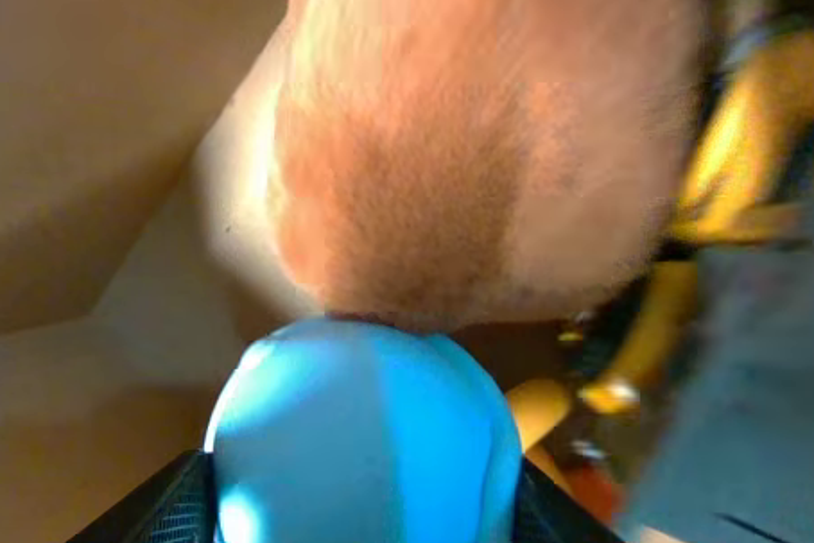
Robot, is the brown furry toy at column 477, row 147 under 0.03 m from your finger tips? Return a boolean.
False
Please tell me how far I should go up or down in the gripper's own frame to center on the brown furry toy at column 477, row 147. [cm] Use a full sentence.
The up/down offset of the brown furry toy at column 477, row 147 from the tool axis, in the gripper frame, is 5.4 cm up.
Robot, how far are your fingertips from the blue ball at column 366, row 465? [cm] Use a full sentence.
The blue ball at column 366, row 465 lies roughly 1.2 cm from the fingertips.
